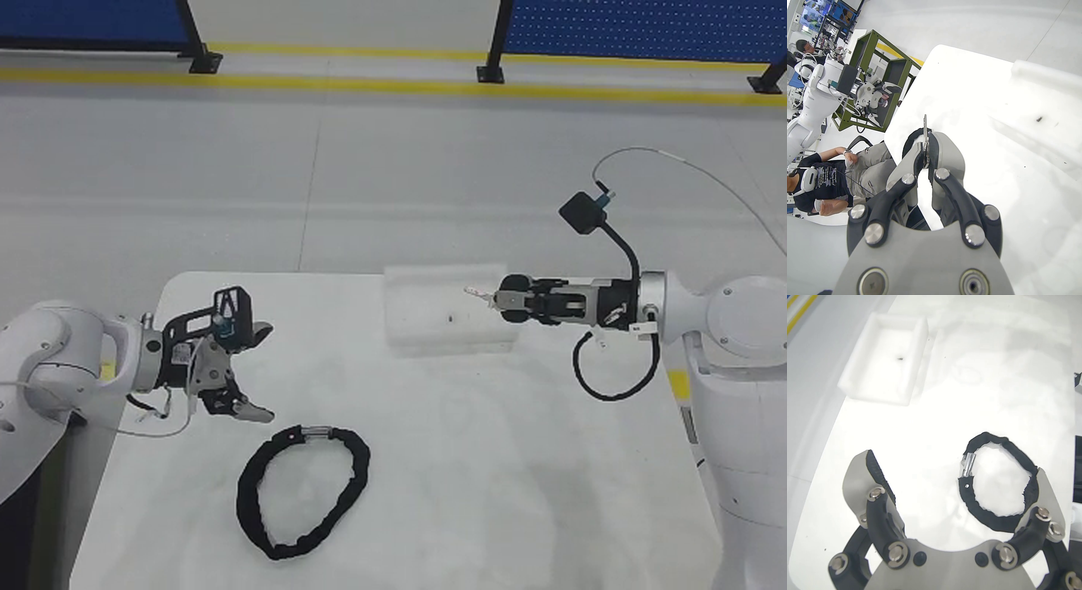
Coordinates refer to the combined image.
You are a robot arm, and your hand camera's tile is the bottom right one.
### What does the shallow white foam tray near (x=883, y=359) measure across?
approximately 17.0 cm

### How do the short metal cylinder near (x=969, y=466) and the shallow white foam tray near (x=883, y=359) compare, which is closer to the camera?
the short metal cylinder

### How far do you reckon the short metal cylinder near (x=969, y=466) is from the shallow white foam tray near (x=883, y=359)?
approximately 36.3 cm

